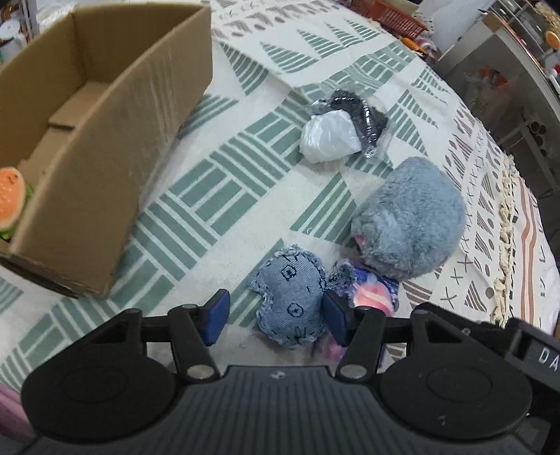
Which object has the greater depth, the cardboard box at (105, 147) or the patterned bedspread at (210, 196)?
(1) the cardboard box
(2) the patterned bedspread
(2)
Which is nearer to us in this shot, the point at (215, 126) or the point at (398, 79)?
(1) the point at (398, 79)
(2) the point at (215, 126)
(2)
From where this photo was taken, how far away is the point at (114, 211)?
(1) 11.6 centimetres
(2) 7.5 centimetres
(3) 17.8 centimetres
(4) 27.5 centimetres
(1)
Relative to the camera, is the point at (72, 368) farther off than the point at (91, 174)?
(1) No
(2) Yes
(1)
What's the depth of the point at (261, 301) in this frame?
(1) 16.2 centimetres
(2) 24.0 centimetres
(1)
